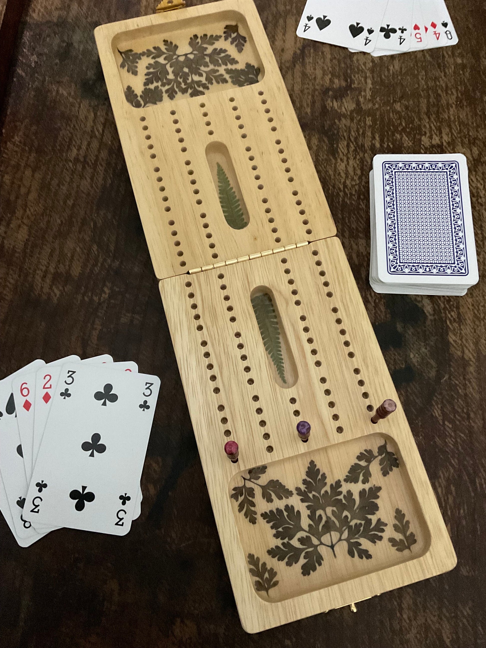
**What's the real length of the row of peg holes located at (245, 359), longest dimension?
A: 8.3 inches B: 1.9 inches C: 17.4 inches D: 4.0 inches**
D

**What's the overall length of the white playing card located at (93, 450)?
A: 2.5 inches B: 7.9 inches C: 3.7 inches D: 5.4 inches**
C

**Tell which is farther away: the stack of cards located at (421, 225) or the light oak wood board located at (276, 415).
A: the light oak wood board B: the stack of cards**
B

